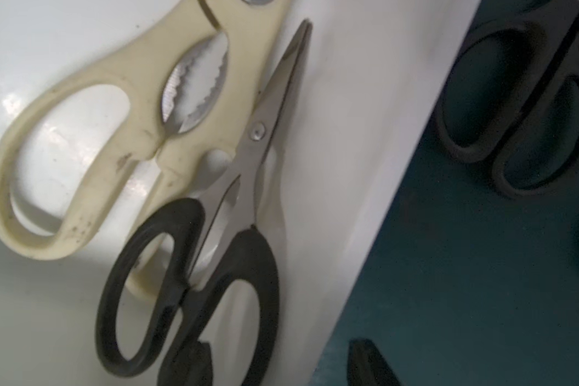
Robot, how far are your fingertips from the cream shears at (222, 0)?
My estimate: 10.0 cm.
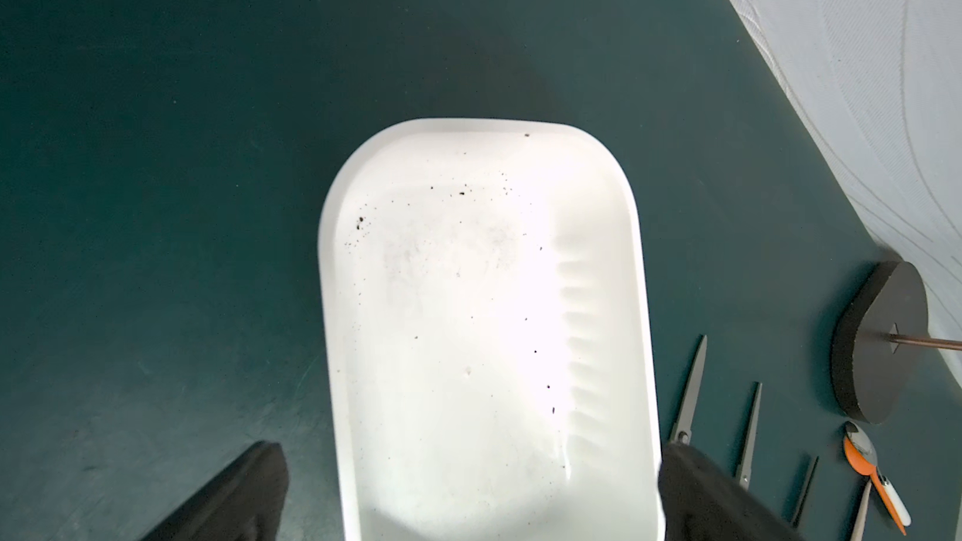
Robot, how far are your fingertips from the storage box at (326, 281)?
My estimate: 8.6 cm.
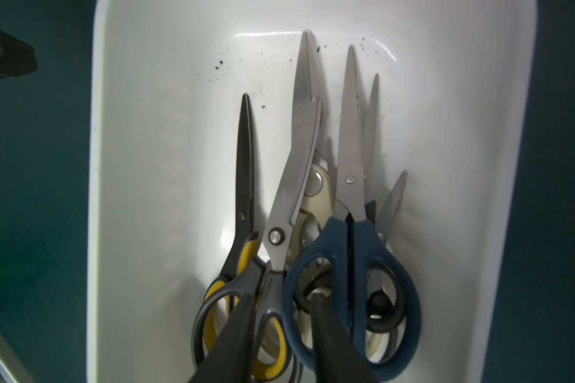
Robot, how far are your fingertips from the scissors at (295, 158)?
My estimate: 7.9 cm.
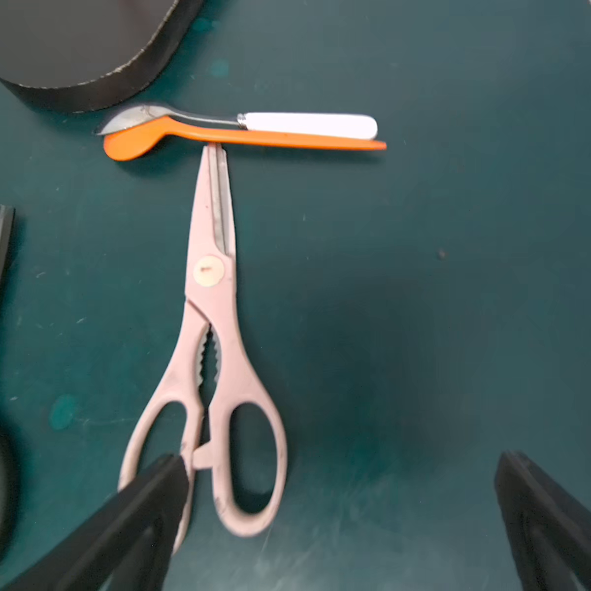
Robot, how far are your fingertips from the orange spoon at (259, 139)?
My estimate: 19.1 cm.
